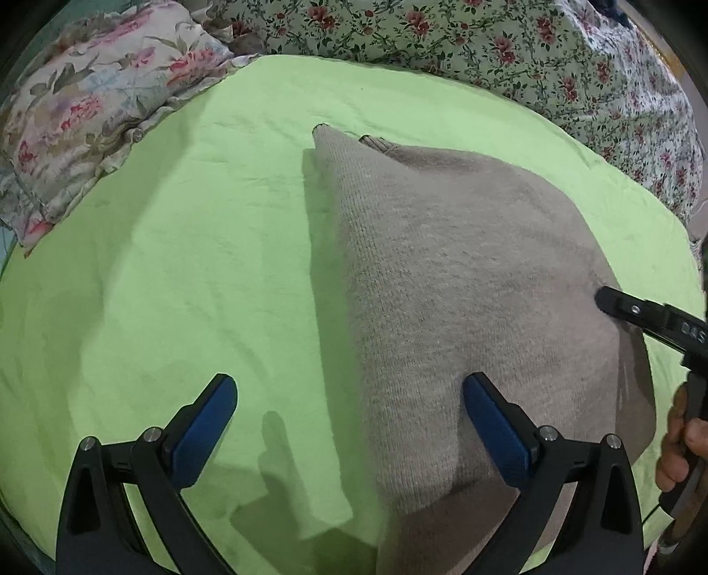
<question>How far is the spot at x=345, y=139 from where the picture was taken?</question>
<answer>Maybe 17.4 centimeters.</answer>
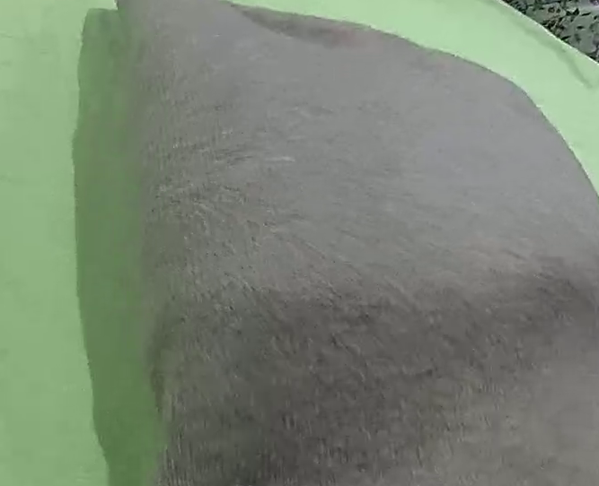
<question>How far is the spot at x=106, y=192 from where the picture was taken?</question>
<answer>Maybe 20.3 centimeters.</answer>
